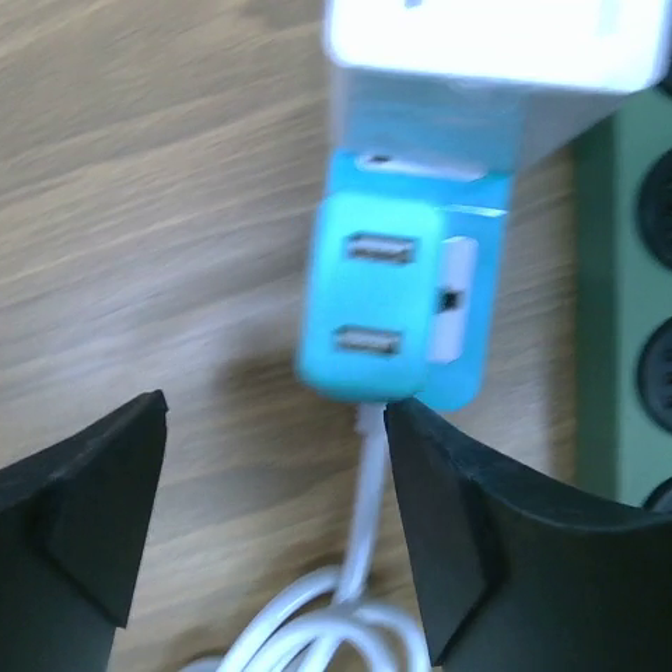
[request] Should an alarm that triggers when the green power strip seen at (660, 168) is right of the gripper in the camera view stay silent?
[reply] No.
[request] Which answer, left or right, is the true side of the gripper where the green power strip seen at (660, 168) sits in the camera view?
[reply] Right.
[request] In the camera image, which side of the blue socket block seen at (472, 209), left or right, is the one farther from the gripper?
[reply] Right.
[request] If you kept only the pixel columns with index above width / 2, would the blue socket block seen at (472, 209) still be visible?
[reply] Yes.
